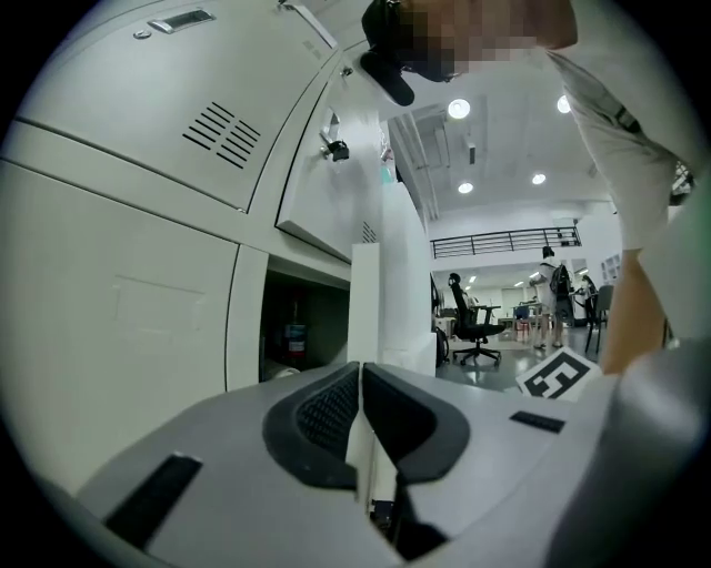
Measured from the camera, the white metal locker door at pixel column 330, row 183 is 232 mm away.
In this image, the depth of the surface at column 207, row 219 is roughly 101 mm.
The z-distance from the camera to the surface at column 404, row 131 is 3197 mm.
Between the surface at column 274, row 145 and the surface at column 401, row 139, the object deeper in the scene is the surface at column 401, row 139.
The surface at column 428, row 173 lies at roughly 4284 mm from the camera.
